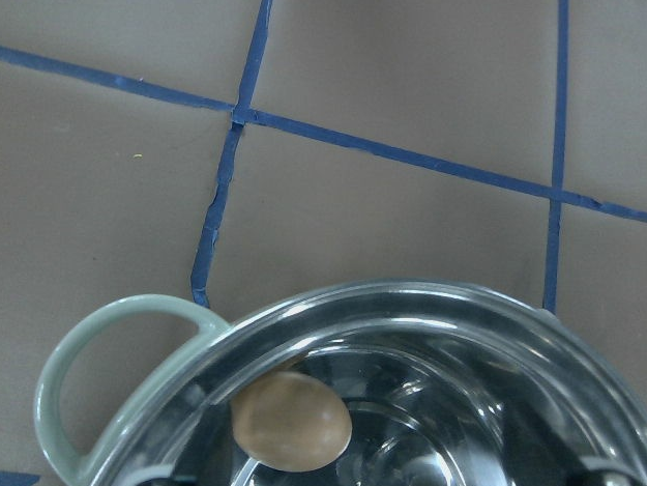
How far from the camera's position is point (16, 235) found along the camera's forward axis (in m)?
0.302

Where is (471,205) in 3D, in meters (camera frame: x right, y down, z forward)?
(0.118, -0.030, 0.382)

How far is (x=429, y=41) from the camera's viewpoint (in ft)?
1.340

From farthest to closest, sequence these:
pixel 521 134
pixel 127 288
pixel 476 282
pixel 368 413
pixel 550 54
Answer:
pixel 550 54
pixel 521 134
pixel 476 282
pixel 127 288
pixel 368 413

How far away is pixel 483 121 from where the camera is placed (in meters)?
0.403

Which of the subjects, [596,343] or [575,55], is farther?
[575,55]

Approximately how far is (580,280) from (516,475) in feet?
0.973

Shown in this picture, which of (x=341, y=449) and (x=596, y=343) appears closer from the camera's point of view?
(x=341, y=449)

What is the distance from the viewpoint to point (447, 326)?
231 mm

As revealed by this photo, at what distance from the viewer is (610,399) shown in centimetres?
23.3

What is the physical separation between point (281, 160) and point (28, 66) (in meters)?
0.182

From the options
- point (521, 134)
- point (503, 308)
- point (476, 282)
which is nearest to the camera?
point (503, 308)

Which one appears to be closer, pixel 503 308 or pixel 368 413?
pixel 503 308

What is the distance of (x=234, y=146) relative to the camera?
348mm

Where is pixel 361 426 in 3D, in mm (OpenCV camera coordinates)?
(22, 107, 280)

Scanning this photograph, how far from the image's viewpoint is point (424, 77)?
400 millimetres

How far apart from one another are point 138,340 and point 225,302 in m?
0.058

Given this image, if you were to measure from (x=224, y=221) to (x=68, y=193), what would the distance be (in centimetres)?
10.1

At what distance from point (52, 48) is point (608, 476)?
389mm

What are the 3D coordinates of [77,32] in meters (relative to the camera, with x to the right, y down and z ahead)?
(-0.175, -0.149, 0.341)

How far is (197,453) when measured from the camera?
11.9 centimetres

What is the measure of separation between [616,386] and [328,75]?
287 millimetres

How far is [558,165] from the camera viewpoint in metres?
0.410
